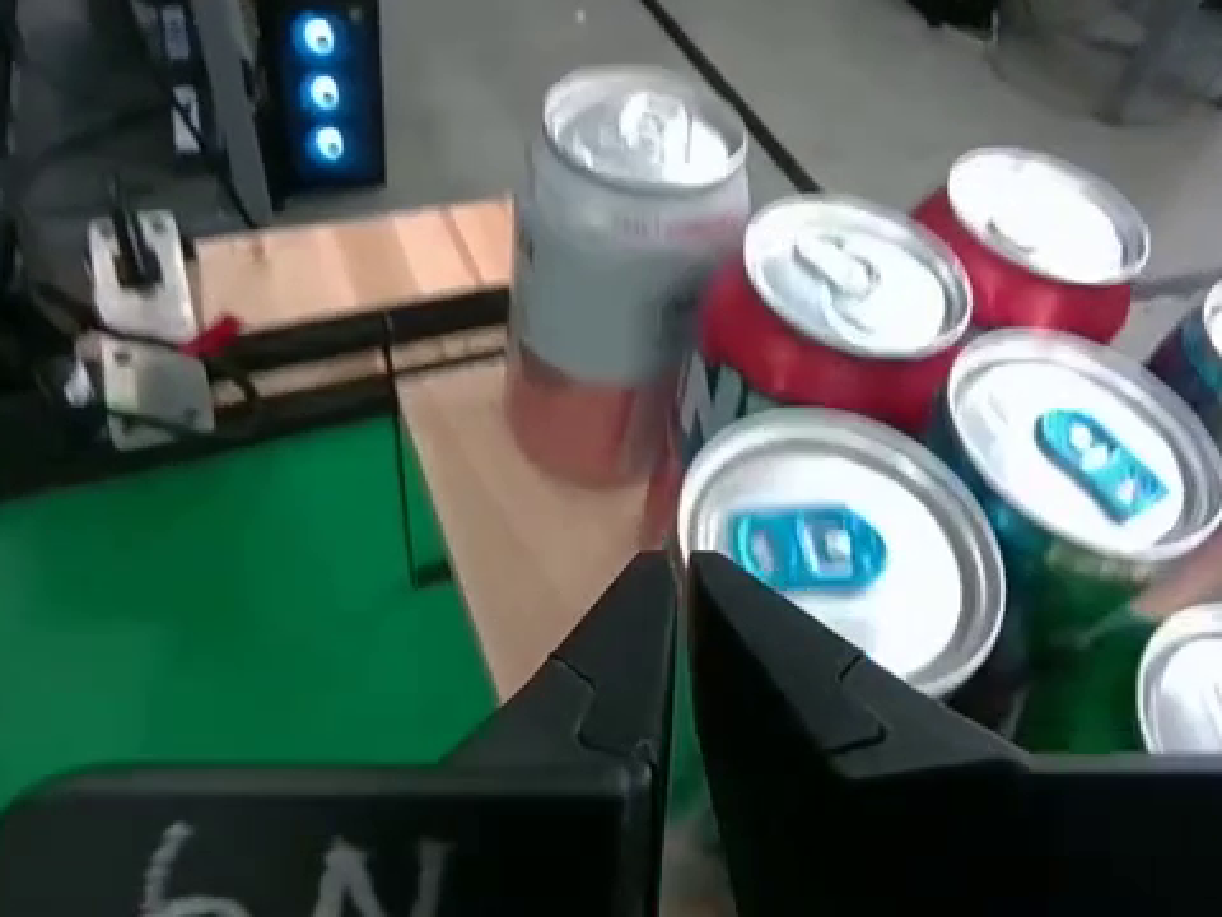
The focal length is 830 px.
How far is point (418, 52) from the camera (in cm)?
237.3
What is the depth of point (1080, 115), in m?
2.65
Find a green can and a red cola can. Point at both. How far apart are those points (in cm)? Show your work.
Green can: at (1075, 444), depth ~ 14.8 cm
Red cola can: at (1042, 230), depth ~ 21.0 cm
Gap across the image ~ 6.1 cm
Depth gap = 21.0 - 14.8 = 6.2 cm
Distance = sqrt(gap across the image**2 + depth gap**2) = sqrt(6.1**2 + 6.2**2) = 8.7 cm
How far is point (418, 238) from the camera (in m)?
0.59
